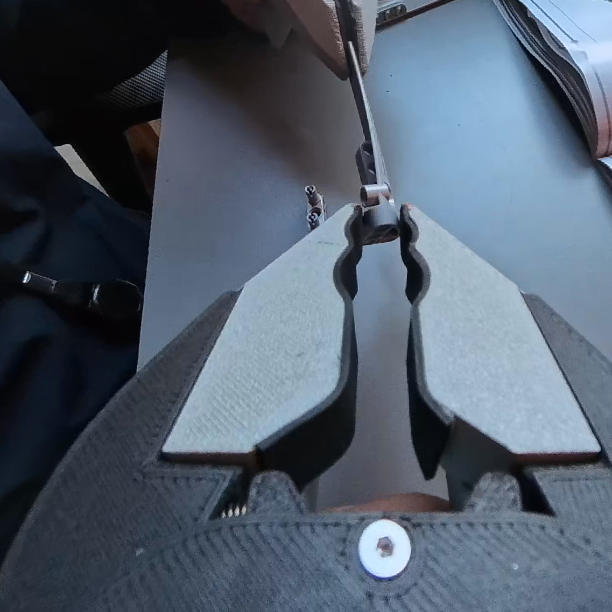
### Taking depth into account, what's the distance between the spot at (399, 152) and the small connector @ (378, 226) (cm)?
About 9.4 cm

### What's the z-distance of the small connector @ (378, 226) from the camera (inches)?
About 5.5 in

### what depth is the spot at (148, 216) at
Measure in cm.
About 37.7 cm

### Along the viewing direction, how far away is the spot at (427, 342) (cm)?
About 8.2 cm

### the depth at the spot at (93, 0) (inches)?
About 11.2 in

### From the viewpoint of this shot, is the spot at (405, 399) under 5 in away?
No

